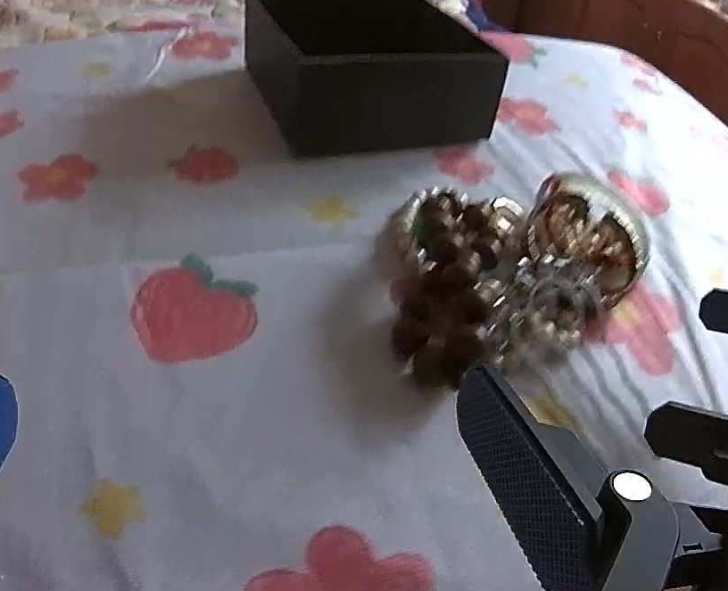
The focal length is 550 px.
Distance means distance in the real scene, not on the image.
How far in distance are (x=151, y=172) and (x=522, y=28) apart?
1.97 metres

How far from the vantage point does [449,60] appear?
267mm

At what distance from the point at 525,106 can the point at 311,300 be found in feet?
0.82

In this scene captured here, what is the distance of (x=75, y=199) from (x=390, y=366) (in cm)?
16.7

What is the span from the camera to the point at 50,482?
0.14 metres

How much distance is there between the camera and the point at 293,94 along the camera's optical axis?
263 mm

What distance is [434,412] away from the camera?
0.627 ft

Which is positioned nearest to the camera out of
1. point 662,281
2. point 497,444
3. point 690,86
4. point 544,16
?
point 497,444

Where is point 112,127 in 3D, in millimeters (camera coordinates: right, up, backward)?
(-143, 96, -282)

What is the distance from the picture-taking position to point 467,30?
308 millimetres

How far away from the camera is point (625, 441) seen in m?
0.19

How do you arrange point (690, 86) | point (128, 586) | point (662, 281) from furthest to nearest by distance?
point (690, 86), point (662, 281), point (128, 586)

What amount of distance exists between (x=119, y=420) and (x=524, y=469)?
5.17 inches

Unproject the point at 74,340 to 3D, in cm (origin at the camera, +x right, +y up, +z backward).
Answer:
(-10.5, -1.9, -18.3)

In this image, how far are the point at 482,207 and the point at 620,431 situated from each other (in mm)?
117

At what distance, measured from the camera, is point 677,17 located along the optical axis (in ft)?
4.00

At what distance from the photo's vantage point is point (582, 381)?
0.689 feet

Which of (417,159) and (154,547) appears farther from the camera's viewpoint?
(417,159)

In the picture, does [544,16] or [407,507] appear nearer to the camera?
[407,507]

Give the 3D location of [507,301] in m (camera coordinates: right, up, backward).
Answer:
(0.056, -0.004, -0.211)

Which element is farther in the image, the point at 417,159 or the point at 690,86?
the point at 690,86

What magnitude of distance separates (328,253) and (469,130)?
0.13 m

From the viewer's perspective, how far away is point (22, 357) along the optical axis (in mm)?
172
